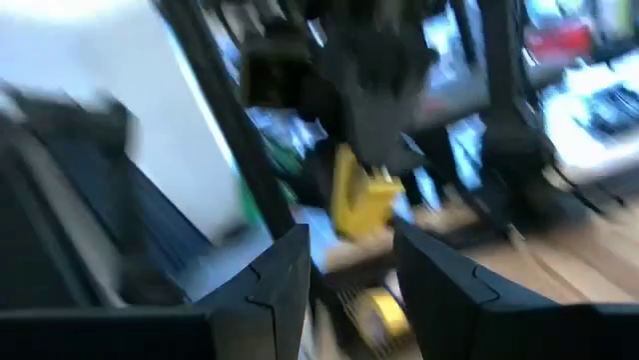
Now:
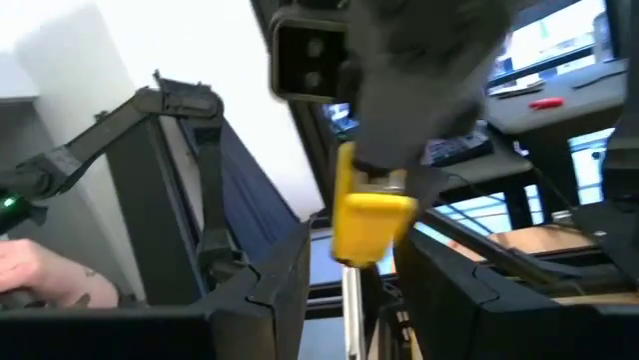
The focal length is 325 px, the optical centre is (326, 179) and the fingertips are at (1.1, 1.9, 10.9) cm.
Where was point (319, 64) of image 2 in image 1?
[276, 84]
